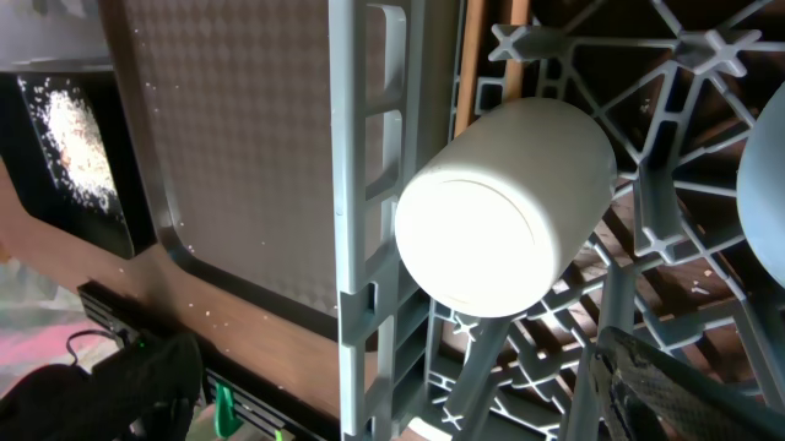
### Project the fingertip-to-white cup seen at (505, 201) vector onto the approach axis: how long is it (m)? Answer in a sentence.
In the gripper's forward direction, the gap from the tips to the white cup seen at (505, 201) measures 0.036 metres.

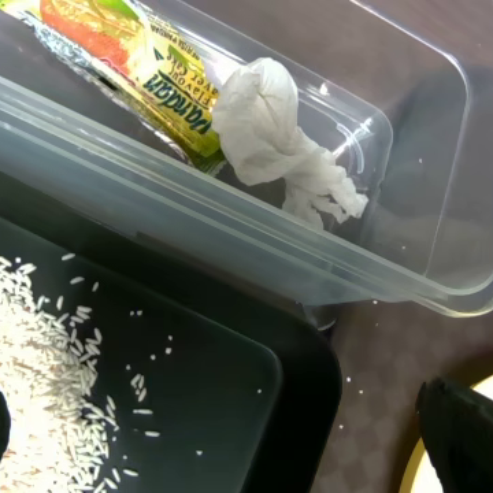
### Project the fingertip-to-black tray seen at (244, 385) vector onto the approach axis: how long is it (m)? Answer in a sentence.
In the gripper's forward direction, the gap from the tips to the black tray seen at (244, 385) measures 0.093 metres.

